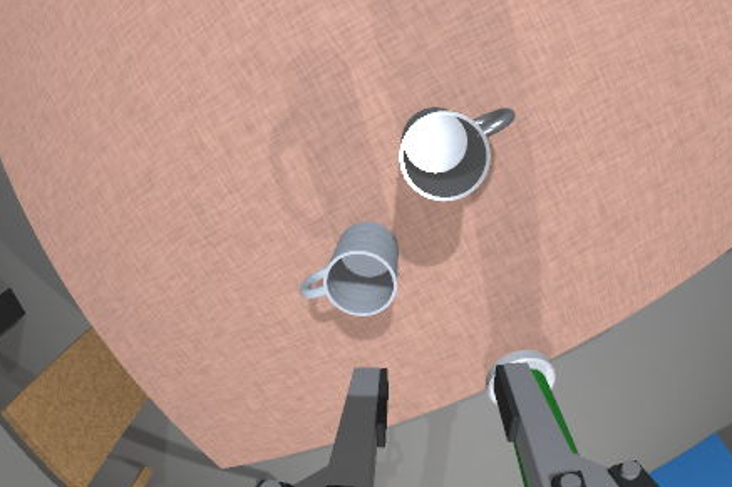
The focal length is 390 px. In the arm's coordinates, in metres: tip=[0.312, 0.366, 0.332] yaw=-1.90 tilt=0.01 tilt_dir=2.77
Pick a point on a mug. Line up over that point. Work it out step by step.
Mug: at (448, 151)
Spot straight below the gripper: (417, 177)
Error right in the picture ≈ 0.030 m
Error up in the picture ≈ 0.027 m
Picture right, in the arm's axes = (cos(yaw), sin(yaw)) = (cos(-1.90), sin(-1.90)) = (-0.323, -0.946)
Picture up, in the arm's axes = (-sin(yaw), cos(yaw)) = (0.946, -0.323)
Move = error right * picture right + error up * picture up = 0.030 * (-0.323, -0.946) + 0.027 * (0.946, -0.323) = (0.016, -0.037) m
New position = tip + move = (0.312, 0.366) + (0.016, -0.037) = (0.328, 0.329) m
Distance to move = sqrt(0.016^2 + (-0.037)^2) = 0.040 m
Lined up before moving (within 0.02 m)? 0.040 >= 0.02, so no
